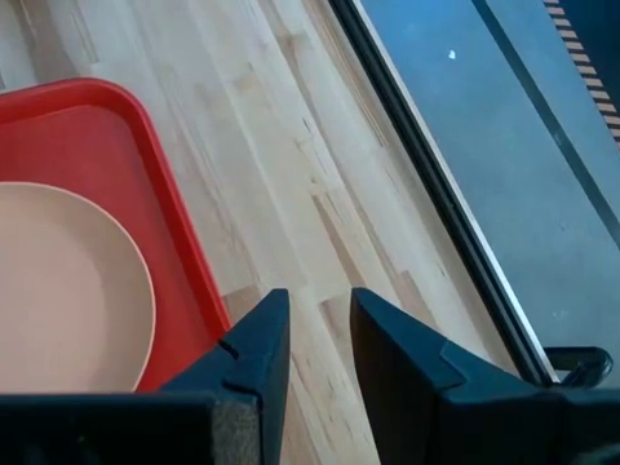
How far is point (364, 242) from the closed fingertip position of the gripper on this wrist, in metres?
0.375

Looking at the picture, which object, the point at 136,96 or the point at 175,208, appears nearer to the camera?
the point at 175,208

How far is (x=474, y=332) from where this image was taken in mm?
483

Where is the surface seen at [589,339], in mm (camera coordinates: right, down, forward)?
(997, 382, 1552)

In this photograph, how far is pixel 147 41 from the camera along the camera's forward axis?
1.572 feet

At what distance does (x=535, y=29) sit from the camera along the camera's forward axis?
1.941m

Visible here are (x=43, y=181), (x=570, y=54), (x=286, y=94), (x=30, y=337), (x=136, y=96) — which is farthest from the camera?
(x=570, y=54)

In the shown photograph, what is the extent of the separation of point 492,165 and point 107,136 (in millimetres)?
1543

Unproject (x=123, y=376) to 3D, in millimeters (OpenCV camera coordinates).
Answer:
(-162, 125, 353)

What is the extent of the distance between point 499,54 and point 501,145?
1.452 feet

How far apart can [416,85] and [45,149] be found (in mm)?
1530

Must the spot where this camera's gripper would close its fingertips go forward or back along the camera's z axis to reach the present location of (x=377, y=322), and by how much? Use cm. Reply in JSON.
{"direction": "back", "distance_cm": 2.5}

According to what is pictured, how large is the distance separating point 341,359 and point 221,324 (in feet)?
0.431

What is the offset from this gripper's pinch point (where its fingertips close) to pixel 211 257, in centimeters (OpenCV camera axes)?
(-10.6, 0.8, 32.0)

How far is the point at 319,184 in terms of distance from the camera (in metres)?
0.486

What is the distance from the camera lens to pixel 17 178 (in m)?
0.397

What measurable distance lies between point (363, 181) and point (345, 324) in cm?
16.9

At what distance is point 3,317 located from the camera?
357mm

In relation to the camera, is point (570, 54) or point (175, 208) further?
point (570, 54)

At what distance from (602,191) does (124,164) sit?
1.922 meters

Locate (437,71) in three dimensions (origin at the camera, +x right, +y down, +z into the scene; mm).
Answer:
(514, -654, 1730)

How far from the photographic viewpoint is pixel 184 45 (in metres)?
0.490

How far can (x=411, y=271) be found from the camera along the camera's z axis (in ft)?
1.589

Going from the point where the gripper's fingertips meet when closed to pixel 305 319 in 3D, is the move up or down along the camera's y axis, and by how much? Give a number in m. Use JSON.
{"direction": "down", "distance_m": 0.072}

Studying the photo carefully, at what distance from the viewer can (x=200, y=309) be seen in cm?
40.8

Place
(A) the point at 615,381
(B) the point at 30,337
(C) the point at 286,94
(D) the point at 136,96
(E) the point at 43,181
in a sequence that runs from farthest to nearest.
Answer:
(A) the point at 615,381 > (C) the point at 286,94 > (D) the point at 136,96 > (E) the point at 43,181 > (B) the point at 30,337

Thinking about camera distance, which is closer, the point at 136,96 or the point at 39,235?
the point at 39,235
